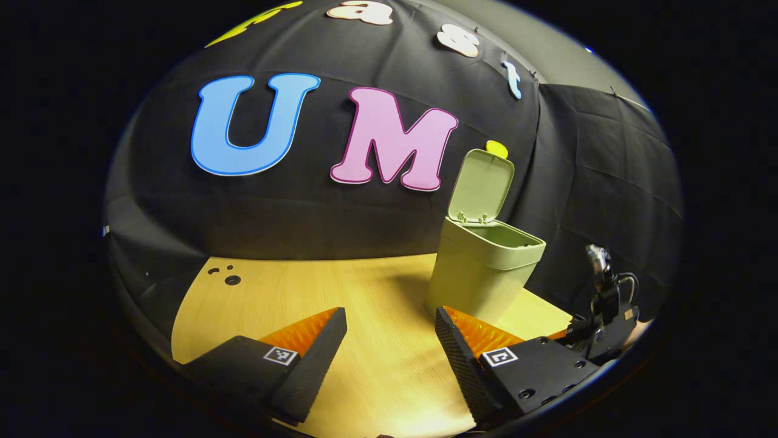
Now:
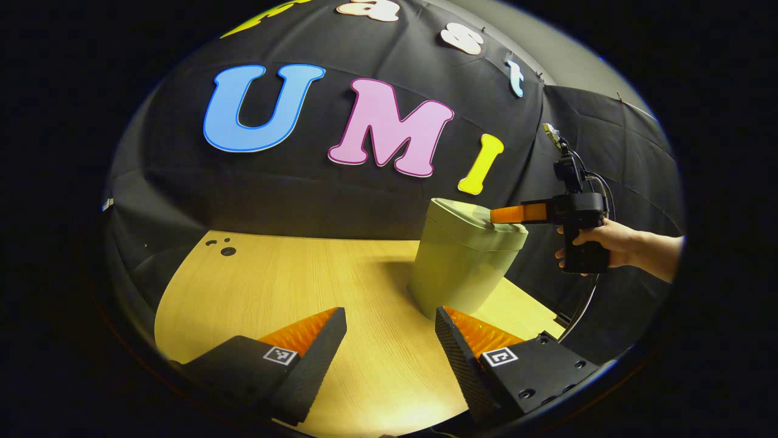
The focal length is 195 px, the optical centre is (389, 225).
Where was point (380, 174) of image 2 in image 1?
[387, 191]
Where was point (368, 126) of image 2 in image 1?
[371, 141]
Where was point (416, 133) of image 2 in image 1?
[421, 145]
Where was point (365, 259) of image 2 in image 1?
[377, 279]
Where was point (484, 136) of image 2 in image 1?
[488, 143]
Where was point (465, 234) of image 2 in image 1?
[488, 256]
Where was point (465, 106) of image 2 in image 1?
[468, 112]
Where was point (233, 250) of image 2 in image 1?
[238, 279]
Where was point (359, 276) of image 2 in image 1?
[371, 295]
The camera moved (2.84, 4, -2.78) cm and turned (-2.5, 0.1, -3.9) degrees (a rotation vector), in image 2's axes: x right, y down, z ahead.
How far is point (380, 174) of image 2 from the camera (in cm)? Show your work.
In image 1: (387, 191)
Lens distortion: too large to triangulate
Estimated depth ~ 57.8 cm
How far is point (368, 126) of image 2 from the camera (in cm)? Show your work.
In image 1: (371, 141)
Lens distortion: too large to triangulate
Estimated depth ~ 47.0 cm
